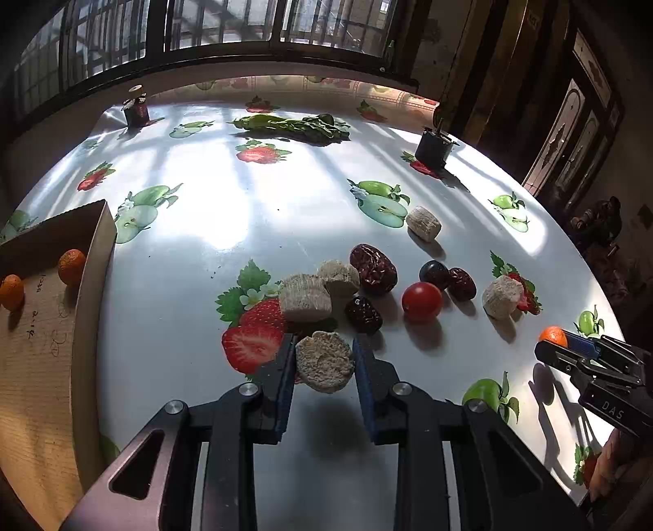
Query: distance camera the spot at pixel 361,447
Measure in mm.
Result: 115mm
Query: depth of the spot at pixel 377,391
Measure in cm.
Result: 7.8cm
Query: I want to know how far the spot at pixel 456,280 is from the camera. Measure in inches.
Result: 7.5in
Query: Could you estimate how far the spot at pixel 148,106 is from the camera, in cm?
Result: 39.0cm
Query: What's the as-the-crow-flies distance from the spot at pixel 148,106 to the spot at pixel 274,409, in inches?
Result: 27.2in
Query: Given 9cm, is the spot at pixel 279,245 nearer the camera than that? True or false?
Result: false
